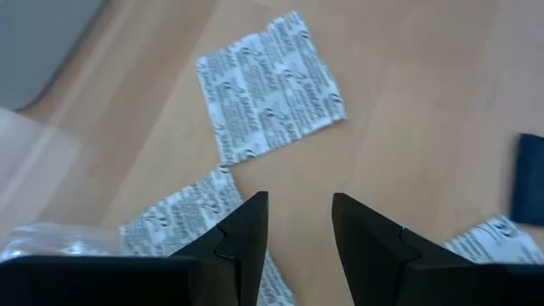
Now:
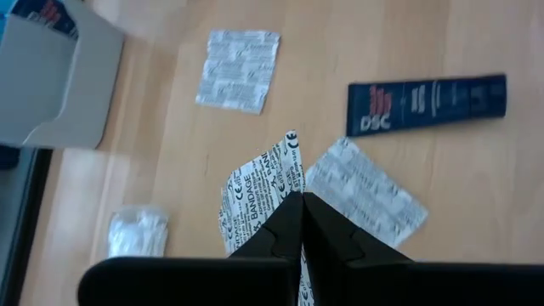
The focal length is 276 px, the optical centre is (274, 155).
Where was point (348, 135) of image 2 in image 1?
[512, 218]
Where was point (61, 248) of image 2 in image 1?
out of view
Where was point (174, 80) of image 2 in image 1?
[199, 47]
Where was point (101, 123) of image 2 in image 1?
[47, 75]
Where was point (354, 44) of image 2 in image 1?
[526, 78]
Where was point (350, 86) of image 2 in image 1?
[521, 138]
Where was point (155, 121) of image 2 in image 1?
[146, 99]
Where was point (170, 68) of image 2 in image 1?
[196, 28]
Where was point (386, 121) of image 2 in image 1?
out of view
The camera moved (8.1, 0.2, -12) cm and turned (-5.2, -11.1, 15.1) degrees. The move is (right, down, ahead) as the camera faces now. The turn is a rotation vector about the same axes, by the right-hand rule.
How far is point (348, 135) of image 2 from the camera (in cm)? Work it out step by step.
In image 1: (512, 218)
Lens distortion: small
Without the rotation = (512, 218) rotated by (5.2, 11.1, -15.1) degrees = (630, 118)
Parallax in x = 630 − 348 = 282 px
Pixels from centre = 630 − 274 = 356 px
Depth = (focal length × move right − pixels from centre × move ahead) ÷ parallax = (276 × 8.1 − 356 × (-12)) ÷ 282 = (2235.6 − (-4272)) ÷ 282 = 6507.6 ÷ 282 = 23.1 cm
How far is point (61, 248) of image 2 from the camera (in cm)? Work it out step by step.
In image 1: out of view, so can't triangulate
Estimated depth ≈ 38.5 cm
